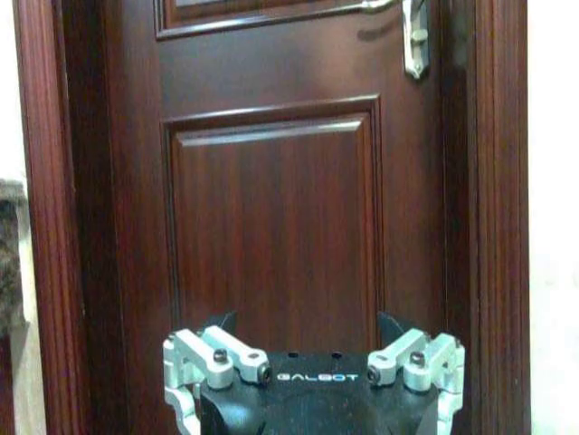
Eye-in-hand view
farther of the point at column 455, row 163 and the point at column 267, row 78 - the point at column 267, row 78
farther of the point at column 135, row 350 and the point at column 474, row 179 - the point at column 135, row 350
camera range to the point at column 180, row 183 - 605 millimetres
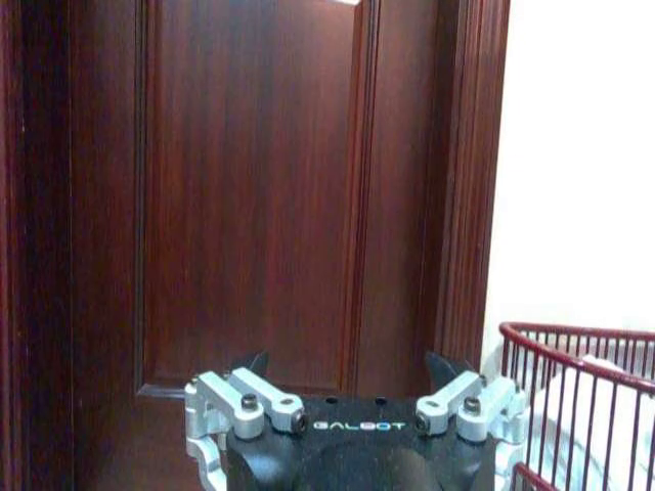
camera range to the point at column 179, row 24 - 599 millimetres
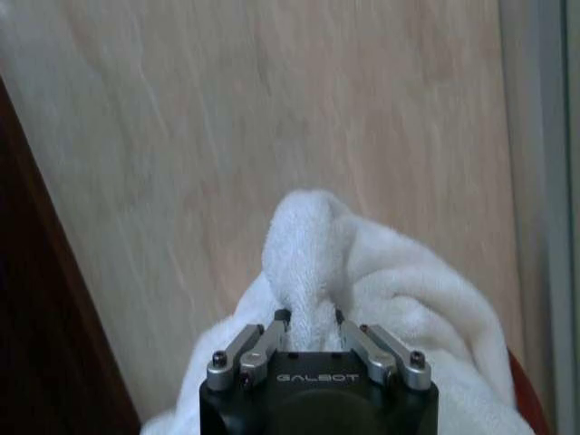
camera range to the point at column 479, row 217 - 299 millimetres
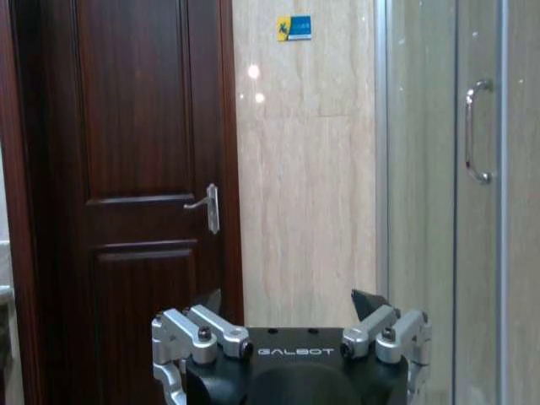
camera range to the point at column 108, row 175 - 1082 millimetres
